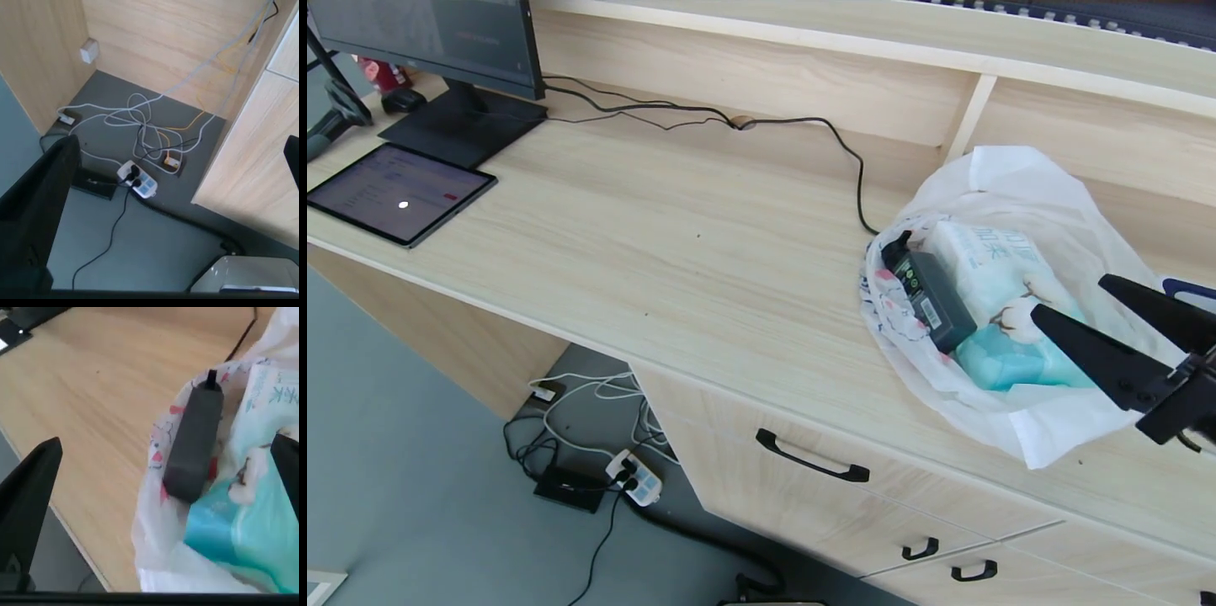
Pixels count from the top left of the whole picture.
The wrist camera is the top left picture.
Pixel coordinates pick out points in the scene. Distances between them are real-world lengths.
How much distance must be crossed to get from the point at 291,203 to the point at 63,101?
902 millimetres

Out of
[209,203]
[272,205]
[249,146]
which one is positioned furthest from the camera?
[209,203]

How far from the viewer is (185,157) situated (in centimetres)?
107.5

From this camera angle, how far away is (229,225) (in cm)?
96.7

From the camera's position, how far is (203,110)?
115.6 cm

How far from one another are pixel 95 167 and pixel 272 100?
740 millimetres

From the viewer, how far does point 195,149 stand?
1088 mm

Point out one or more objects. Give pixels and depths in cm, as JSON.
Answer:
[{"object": "power strip", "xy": [143, 178], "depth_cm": 102.4}]

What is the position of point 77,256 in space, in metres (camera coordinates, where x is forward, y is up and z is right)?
(0.923, -0.357, -0.236)

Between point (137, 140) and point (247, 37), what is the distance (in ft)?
1.763

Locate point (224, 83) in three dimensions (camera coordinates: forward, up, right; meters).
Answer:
(0.994, 0.239, 0.271)

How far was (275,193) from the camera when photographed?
0.683m

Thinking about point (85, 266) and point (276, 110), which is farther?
point (85, 266)

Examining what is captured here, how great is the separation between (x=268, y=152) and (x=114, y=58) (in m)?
0.798

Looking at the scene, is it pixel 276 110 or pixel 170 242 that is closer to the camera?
pixel 276 110

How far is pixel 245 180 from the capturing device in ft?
2.292

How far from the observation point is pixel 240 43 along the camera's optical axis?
841 mm

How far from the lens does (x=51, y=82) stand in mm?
1023
